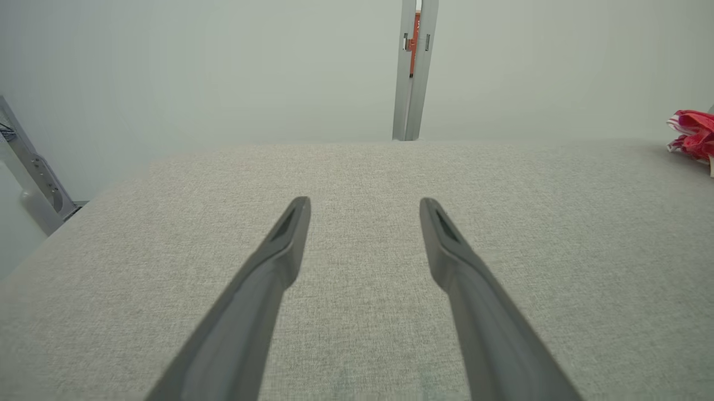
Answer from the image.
Estimate the distance between the camera and the spot at pixel (242,121). Answer in m. Just the number.
0.707

Roughly how far is the spot at pixel (632,221) from the spot at pixel (242,121) in the actual scene in m? Just the number.
0.760

Give me the direct distance from the spot at pixel (258,108) to the spot at pixel (146,301). Answer in m. Just the number.
0.582

The spot at pixel (591,133) to the spot at pixel (144,138), how far in m? Just the number.
1.287

Find the distance between the spot at pixel (591,133) and the camera. Answer in m. Just the number.
0.802

In this picture, how far from the camera is the spot at pixel (310,142) in m? Just the number.
0.752

